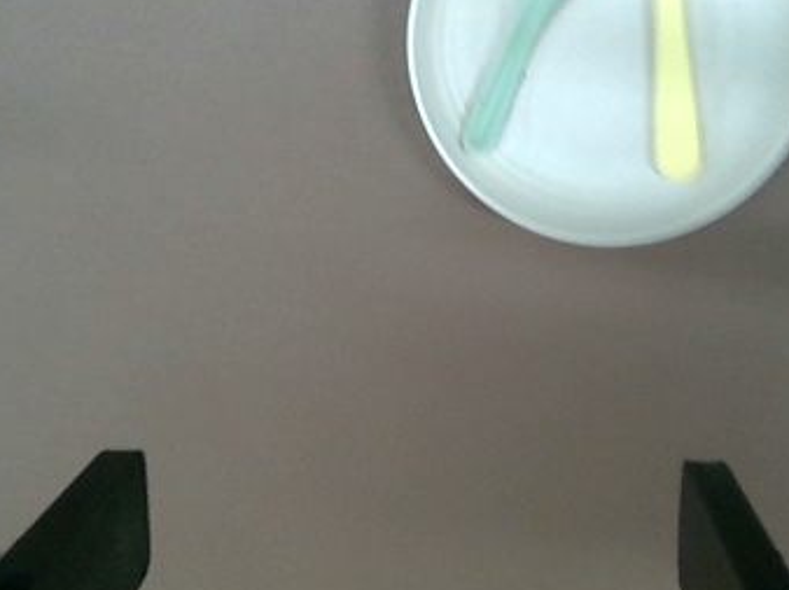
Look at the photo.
In the wrist cam view, is the plate seen at (617, 183) up or down from where the gripper points, and by how much?
(a) 27mm down
(b) 27mm up
(b) 27mm up
How much further along its pointing direction must the tool tip go to reach the level of the plate seen at (617, 183)?
(a) 195mm
(b) 315mm
(c) 121mm
(b) 315mm
Where do I need to move, side to side and up and down, to be pointing at the fork seen at (671, 43)?
(a) 109mm left, 99mm down
(b) 109mm right, 99mm down
(c) 109mm left, 99mm up
(d) 109mm right, 99mm up
(d) 109mm right, 99mm up
Lateral shift needed to align the end effector with the plate seen at (617, 183)?
(a) 86mm left
(b) 86mm right
(b) 86mm right
